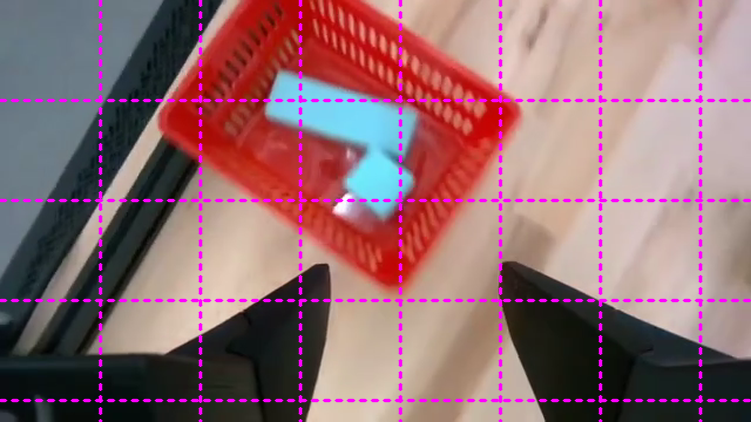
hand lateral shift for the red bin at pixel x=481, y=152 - 4.3 cm to the right
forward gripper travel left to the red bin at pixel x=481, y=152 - 10.3 cm
